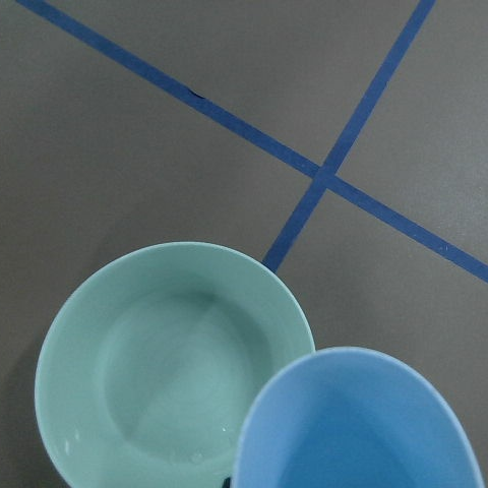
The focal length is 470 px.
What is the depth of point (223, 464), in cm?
23.1
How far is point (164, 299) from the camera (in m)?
0.251
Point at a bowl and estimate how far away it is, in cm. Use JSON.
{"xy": [347, 417], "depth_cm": 15.0}
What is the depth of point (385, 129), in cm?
30.7
